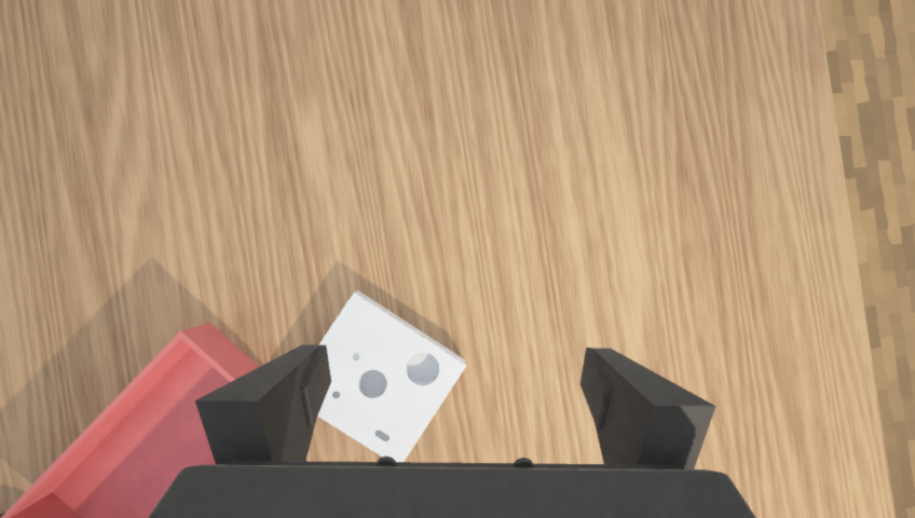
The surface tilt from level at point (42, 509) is 90 deg.
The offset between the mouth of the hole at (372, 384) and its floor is 1.3 cm.
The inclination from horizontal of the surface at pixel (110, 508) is 0 deg.
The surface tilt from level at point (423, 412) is 0 deg.
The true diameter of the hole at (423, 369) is 2.3 cm.
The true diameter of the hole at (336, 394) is 0.5 cm.
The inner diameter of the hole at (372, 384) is 2.0 cm.
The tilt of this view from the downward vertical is 4 deg.
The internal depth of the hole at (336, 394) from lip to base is 0.4 cm.
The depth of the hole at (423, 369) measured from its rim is 1.0 cm.
